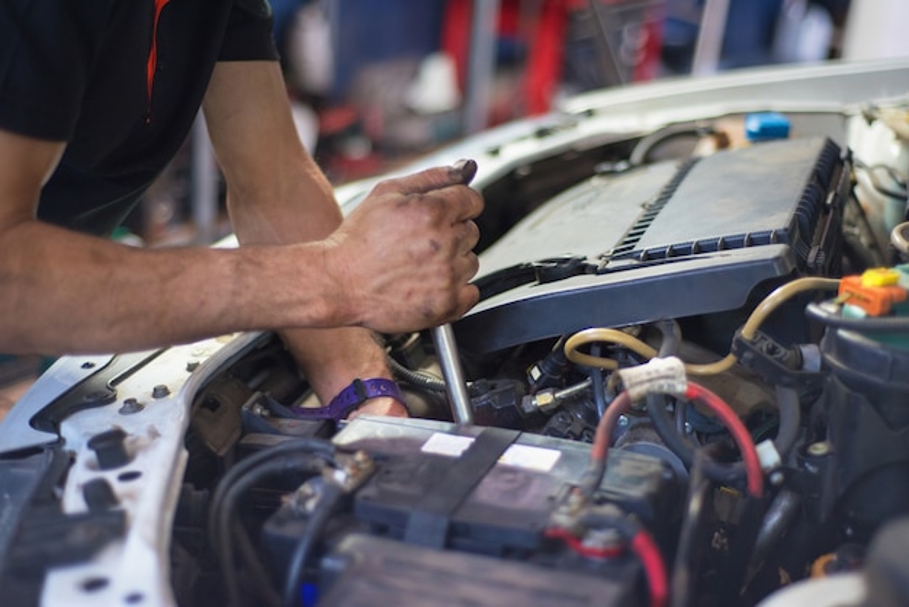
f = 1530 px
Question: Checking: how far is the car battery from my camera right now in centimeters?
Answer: 100.6 cm

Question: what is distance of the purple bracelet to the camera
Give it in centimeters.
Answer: 123.8 cm

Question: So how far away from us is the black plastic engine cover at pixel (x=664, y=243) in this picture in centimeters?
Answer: 118.5 cm

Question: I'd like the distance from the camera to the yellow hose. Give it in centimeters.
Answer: 109.1 cm

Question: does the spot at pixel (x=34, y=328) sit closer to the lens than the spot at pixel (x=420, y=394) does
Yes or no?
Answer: yes

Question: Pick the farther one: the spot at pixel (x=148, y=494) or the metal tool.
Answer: the metal tool

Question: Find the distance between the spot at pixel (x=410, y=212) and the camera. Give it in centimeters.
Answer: 114.5 cm

